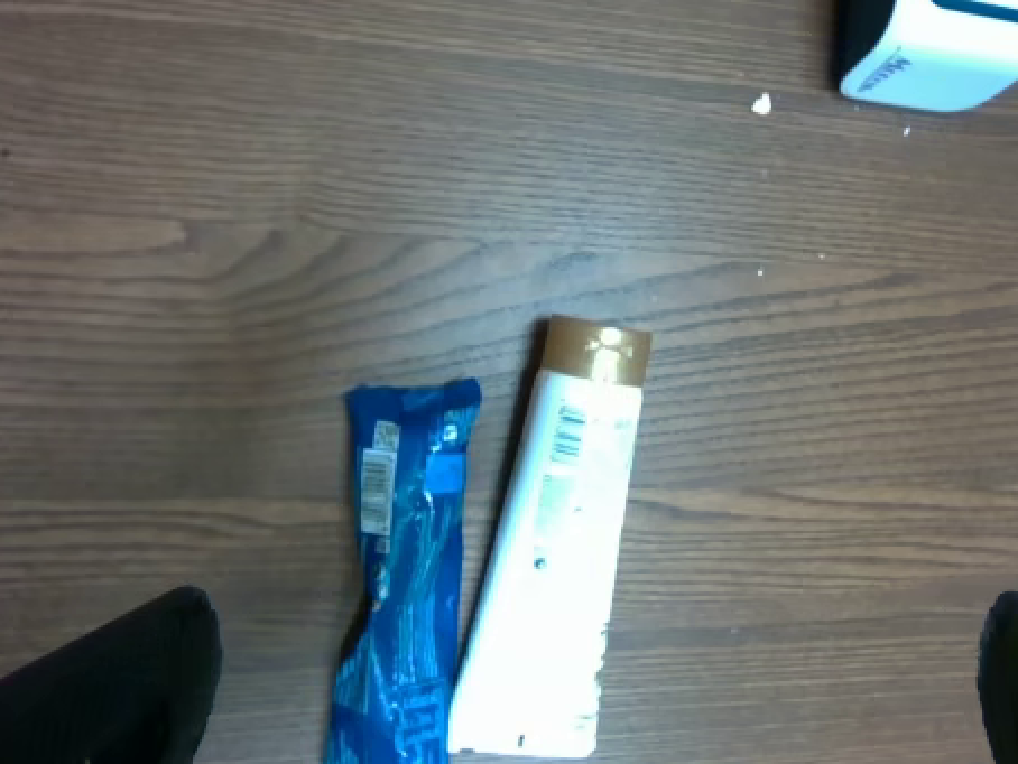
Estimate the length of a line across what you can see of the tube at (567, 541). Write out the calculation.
True size ≈ 5.5 cm
Edges: (498, 532), (618, 548)
Size in pixels = √((618 − 498)² + (548 − 532)²) = 121 px
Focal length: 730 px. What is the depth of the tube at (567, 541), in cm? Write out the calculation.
Depth = focal length × true size / size in pixels = 730 × 5.5 / 121 = 33.2 cm
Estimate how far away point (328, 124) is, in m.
0.336
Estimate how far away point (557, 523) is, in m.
0.326
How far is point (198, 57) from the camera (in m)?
0.323
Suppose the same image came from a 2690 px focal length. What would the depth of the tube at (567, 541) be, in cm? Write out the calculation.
Depth = focal length × true size / size in pixels = 2690 × 5.5 / 121 = 122.3 cm
